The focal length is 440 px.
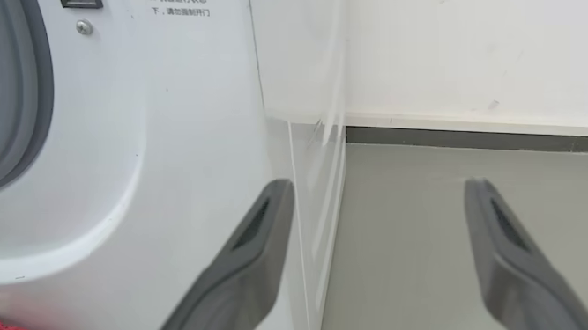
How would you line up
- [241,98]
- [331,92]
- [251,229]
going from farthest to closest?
[331,92] → [241,98] → [251,229]

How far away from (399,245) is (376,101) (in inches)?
12.90

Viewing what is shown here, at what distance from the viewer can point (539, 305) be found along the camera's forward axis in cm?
7.1

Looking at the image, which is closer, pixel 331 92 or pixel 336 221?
pixel 331 92

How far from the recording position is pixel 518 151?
0.897 meters

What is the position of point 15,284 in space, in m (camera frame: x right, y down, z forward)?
(-0.240, 0.105, 0.422)

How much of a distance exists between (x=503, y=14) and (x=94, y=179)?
721 mm

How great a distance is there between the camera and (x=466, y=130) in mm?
892

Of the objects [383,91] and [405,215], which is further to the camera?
[383,91]

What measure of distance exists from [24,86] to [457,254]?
618 millimetres

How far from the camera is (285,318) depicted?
39.0 centimetres

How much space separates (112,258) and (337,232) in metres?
0.451

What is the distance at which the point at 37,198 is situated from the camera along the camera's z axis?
378mm

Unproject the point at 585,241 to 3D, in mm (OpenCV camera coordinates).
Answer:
(501, 133, 681)

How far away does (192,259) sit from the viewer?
359mm

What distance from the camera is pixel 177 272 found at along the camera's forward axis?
1.221ft

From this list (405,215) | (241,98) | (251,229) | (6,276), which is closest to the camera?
(251,229)

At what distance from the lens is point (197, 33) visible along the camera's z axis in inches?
9.54

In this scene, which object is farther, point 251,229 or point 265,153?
point 265,153

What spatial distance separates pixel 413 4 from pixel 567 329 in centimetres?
80.5

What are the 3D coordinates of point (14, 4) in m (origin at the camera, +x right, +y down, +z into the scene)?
(-0.157, -0.091, 0.275)

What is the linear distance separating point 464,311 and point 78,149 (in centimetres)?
53.1

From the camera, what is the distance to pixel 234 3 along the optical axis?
9.01 inches
